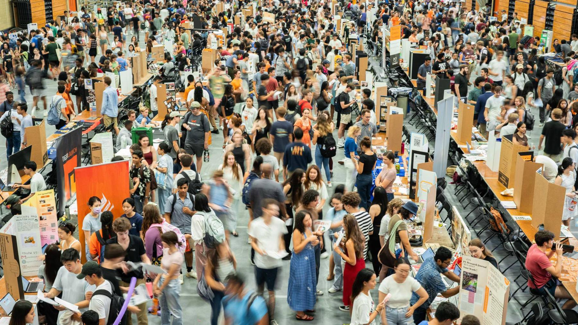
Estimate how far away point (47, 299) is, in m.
5.625
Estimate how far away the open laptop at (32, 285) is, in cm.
676.2
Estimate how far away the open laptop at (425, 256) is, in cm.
716.0
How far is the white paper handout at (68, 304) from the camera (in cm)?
554.3
